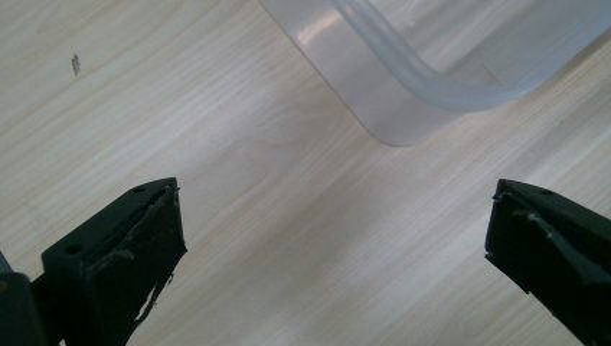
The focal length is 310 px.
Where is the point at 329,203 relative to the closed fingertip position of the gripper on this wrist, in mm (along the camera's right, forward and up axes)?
(6, 95, -13)

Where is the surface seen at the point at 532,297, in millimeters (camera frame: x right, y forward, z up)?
(145, 198, -80)

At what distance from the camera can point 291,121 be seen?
216 mm

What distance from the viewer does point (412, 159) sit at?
0.212 meters

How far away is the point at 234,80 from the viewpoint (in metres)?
0.220

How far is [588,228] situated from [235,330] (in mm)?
192

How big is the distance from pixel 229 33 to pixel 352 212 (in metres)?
0.154

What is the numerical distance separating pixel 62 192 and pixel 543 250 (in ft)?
0.855

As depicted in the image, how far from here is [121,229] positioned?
67 millimetres

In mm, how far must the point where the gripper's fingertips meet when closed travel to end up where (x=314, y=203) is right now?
96

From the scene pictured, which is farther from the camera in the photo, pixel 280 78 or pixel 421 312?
pixel 280 78

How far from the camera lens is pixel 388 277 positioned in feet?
0.661

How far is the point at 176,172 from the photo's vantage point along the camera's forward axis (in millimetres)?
212

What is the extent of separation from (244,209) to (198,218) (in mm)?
31

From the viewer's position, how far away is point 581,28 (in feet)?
0.730

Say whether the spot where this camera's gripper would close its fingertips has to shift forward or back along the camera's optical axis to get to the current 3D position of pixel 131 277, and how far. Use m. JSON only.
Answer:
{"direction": "back", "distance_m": 0.046}

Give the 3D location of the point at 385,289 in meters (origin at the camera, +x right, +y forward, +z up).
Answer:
(0.051, 0.201, -0.074)

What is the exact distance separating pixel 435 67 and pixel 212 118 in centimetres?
16.1

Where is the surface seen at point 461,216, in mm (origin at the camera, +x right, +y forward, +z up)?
(103, 206, -29)

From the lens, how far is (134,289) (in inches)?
2.70

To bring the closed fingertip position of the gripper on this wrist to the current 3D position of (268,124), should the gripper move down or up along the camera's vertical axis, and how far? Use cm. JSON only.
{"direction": "up", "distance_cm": 4.1}

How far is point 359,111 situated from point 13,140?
0.242 metres

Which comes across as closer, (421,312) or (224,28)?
(421,312)

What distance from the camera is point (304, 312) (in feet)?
0.654
